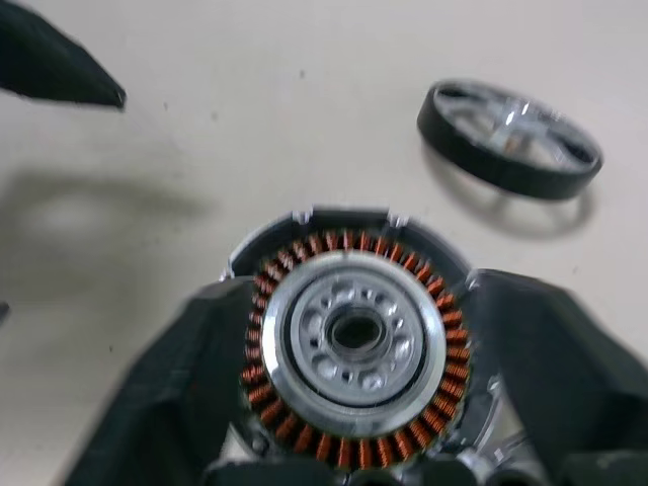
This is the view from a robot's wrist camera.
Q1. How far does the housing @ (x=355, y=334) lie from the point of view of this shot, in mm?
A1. That's 128 mm.

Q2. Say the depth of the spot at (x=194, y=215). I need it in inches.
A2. Looks like 6.6 in.

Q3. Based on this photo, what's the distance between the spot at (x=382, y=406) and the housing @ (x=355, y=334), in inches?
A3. About 0.9 in, straight-line.

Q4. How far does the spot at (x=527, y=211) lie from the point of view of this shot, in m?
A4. About 0.189 m.

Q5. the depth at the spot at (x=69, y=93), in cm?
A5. Roughly 12.5 cm.

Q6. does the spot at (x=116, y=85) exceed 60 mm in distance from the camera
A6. yes

